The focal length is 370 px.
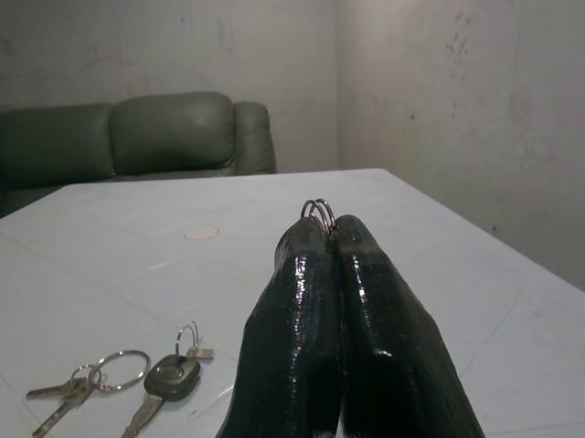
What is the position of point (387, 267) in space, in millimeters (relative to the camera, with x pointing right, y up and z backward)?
(19, -10, -73)

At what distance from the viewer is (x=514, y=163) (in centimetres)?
61.2

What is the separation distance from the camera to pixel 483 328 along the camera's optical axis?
0.298 metres

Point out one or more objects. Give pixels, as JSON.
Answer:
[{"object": "small metal ring", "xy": [318, 209]}]

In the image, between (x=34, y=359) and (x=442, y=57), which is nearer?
(x=34, y=359)

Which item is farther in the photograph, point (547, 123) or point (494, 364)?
point (547, 123)

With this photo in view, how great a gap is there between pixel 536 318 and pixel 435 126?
610 millimetres

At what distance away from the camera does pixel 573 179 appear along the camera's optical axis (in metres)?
0.504

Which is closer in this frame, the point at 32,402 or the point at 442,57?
the point at 32,402

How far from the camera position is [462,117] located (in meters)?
0.751

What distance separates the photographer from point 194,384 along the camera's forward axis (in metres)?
0.250

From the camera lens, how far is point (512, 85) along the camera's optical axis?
1.989 ft

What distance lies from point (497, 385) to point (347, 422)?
230 mm

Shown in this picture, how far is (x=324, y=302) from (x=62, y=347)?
1.027 feet

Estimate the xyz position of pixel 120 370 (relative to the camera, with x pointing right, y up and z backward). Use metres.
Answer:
(-0.124, -0.114, -0.270)

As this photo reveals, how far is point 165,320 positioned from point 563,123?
57.3 centimetres

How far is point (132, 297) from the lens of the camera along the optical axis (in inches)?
14.54

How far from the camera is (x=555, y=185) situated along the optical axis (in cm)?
53.5
